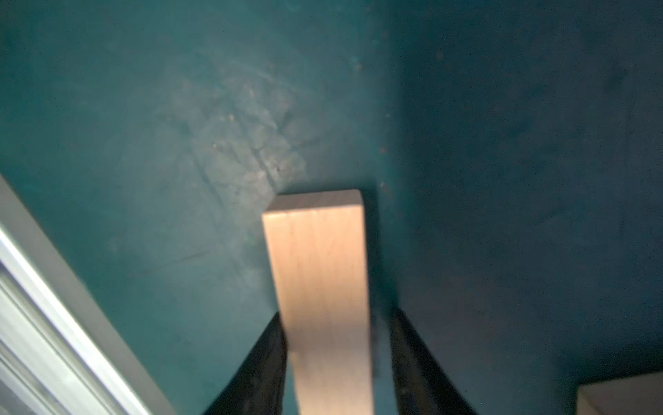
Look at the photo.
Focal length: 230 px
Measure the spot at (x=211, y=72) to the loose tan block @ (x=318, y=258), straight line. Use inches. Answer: Approx. 2.4 inches.
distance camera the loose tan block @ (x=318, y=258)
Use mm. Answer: Approx. 67 millimeters.
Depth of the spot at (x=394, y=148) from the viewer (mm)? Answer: Approx. 74 millimeters.
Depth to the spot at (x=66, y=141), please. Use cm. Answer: Approx. 7.6 centimeters.
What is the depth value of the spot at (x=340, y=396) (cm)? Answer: Approx. 8.3 centimeters.
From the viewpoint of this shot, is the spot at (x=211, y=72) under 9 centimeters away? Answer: Yes.
